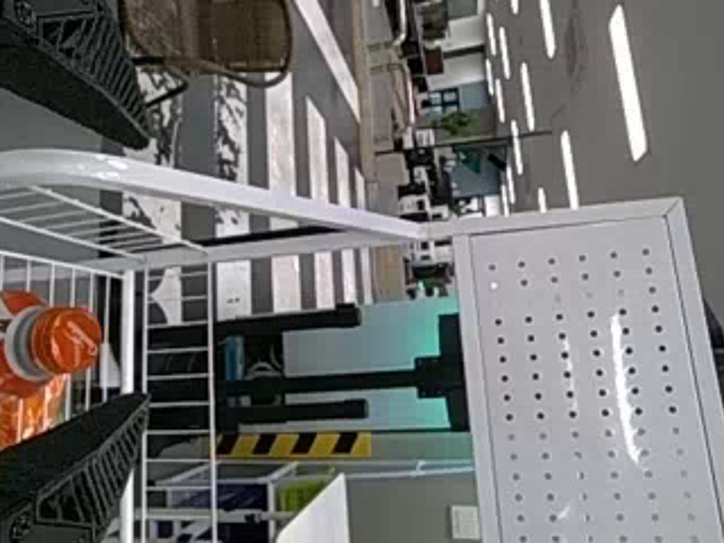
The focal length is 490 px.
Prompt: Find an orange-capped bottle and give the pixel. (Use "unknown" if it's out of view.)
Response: 1,345

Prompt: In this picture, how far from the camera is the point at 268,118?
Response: 3.65 meters

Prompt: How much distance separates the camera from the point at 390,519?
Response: 2.03 meters

